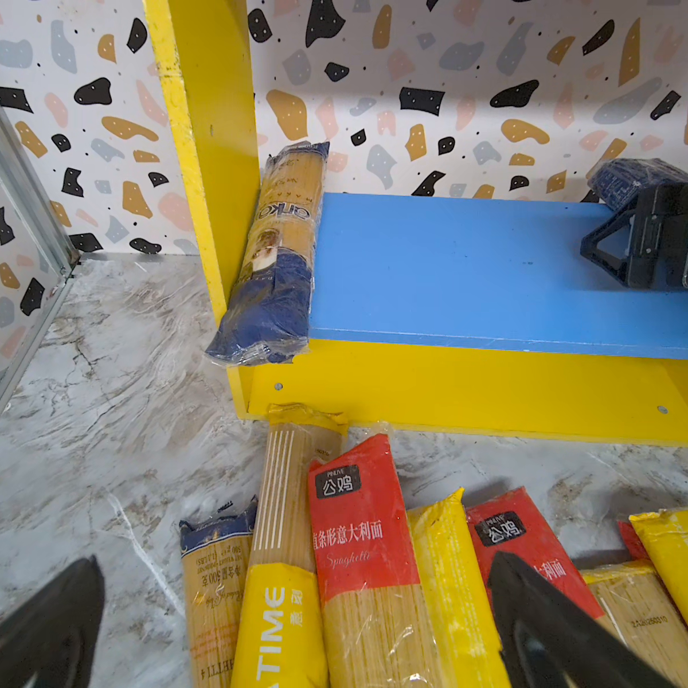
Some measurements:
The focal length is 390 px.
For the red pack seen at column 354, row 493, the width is 74 millimeters.
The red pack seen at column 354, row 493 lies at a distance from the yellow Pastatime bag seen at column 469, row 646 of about 118 millimeters.
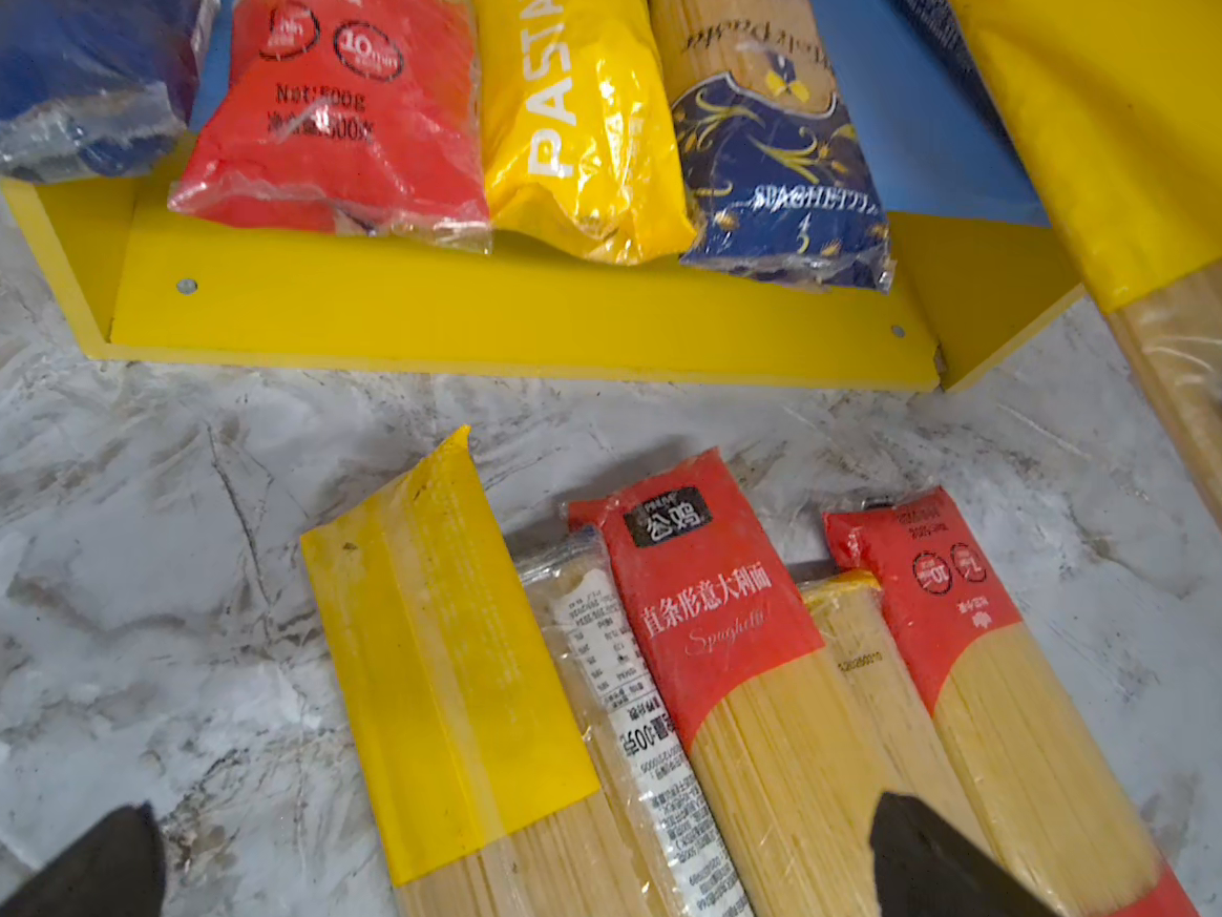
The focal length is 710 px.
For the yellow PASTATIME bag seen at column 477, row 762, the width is 82 millimeters.
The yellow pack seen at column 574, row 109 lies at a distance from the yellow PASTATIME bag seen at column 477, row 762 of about 215 millimeters.
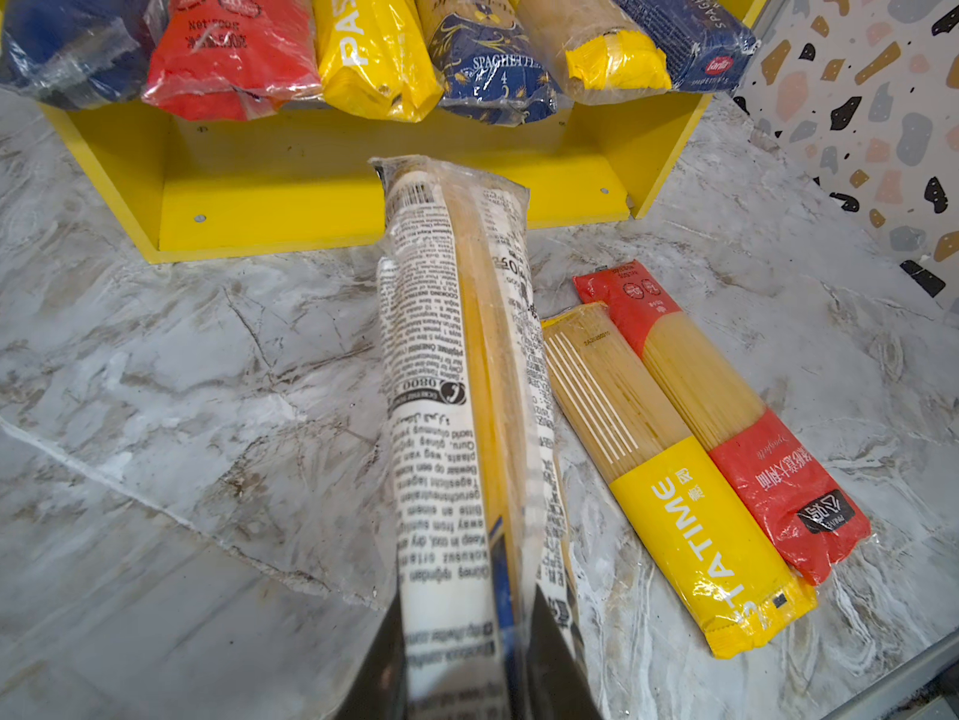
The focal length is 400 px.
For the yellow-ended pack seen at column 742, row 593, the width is 75 millimeters.
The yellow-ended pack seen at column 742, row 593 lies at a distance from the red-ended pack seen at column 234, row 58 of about 417 millimeters.
